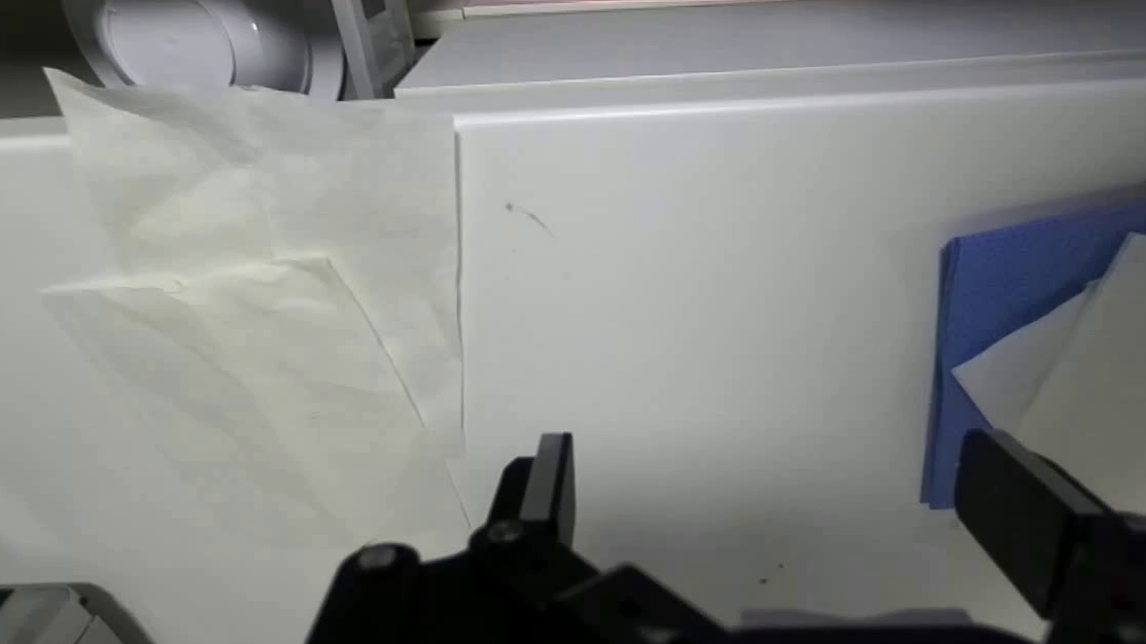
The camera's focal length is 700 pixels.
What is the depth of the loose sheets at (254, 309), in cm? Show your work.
Actual size ≈ 19.2 cm
Edge pixels: (52, 307), (457, 311)
Size in the image = √((457 − 52)² + (311 − 307)²) = 405 px
Distance from the camera = focal length × actual size / size in the image = 700 × 19.2 / 405 = 33.2 cm
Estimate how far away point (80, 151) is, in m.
0.290
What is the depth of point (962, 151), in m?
0.295
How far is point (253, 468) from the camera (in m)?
0.400
